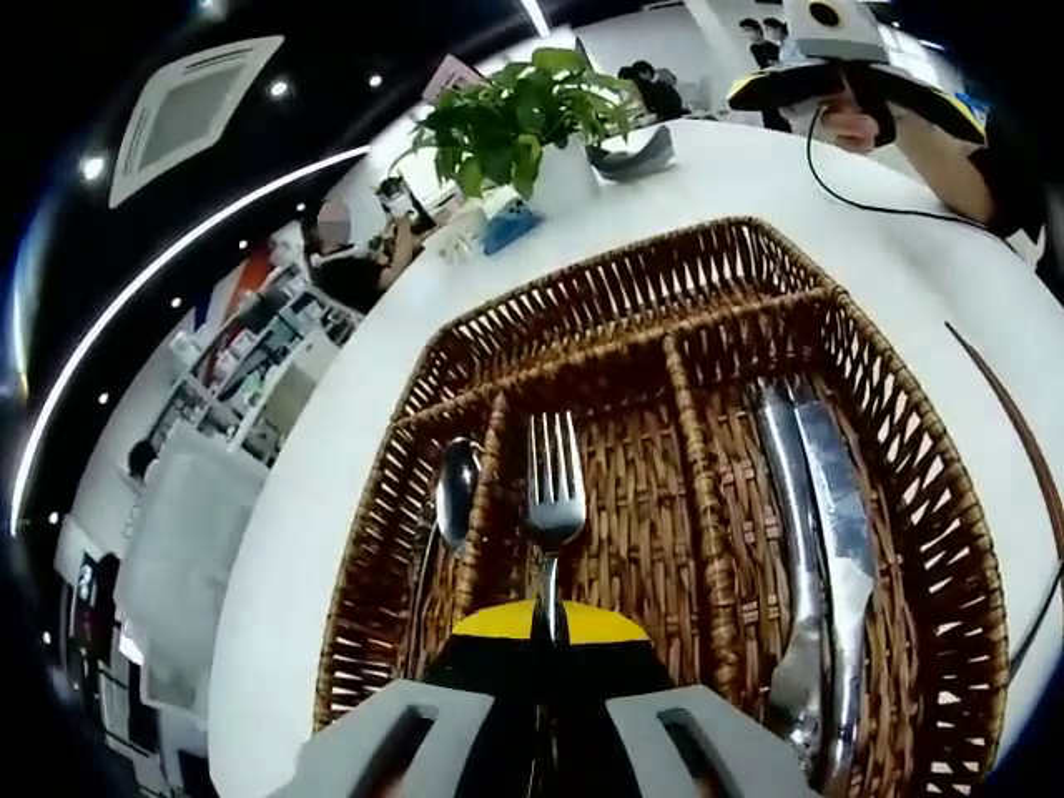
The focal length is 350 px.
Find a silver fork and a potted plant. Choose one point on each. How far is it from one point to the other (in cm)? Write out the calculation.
Silver fork: pixel (556, 474), depth ≈ 14.8 cm
Potted plant: pixel (486, 148), depth ≈ 36.9 cm
Offset across the image ≈ 42.6 cm
Depth offset = 36.9 - 14.8 = 22.1 cm
Distance = √(offset across the image² + depth offset²) = √(42.6² + 22.1²) = 48.0 cm
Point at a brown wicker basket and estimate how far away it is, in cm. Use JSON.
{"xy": [644, 339], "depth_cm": 14.0}
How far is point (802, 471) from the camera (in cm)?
11.3
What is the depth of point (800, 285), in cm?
13.4
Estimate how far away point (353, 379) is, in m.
0.516
